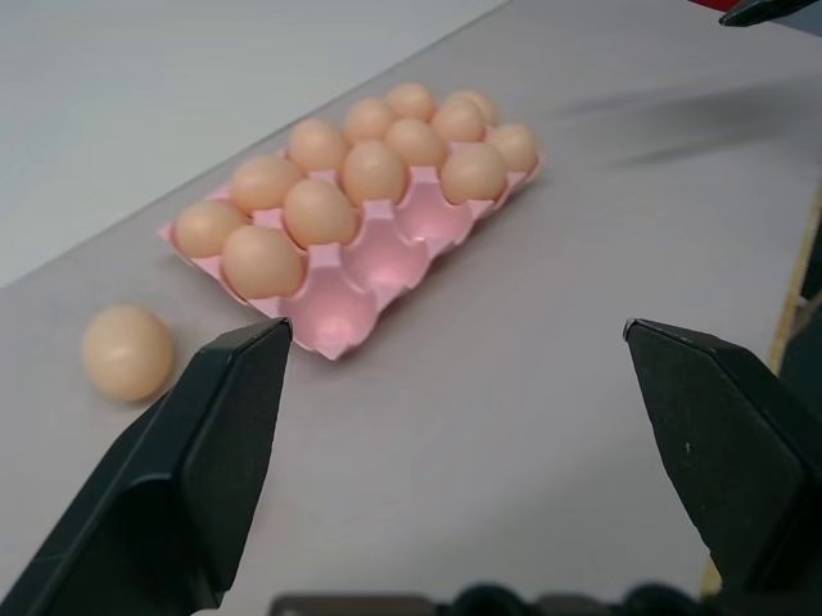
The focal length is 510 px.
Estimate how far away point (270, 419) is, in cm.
9.0
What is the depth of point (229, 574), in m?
0.070
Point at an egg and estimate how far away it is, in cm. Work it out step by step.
Location: (126, 340)
Endpoints: (127, 304), (127, 401)
Apparent size = 401 - 304 = 97 px
Real size ~ 4.4 cm
Distance = focal length * real size / apparent size = 510 * 4.4 / 97 = 23.1 cm
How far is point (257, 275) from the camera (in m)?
0.252
